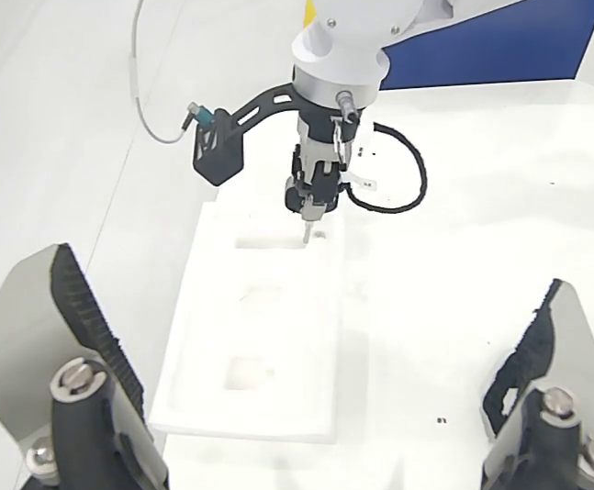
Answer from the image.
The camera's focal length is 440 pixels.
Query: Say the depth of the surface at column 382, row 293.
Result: 54.6 centimetres.
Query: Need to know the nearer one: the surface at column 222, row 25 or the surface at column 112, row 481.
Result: The surface at column 112, row 481.
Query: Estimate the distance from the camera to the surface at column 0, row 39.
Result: 233.0 centimetres.
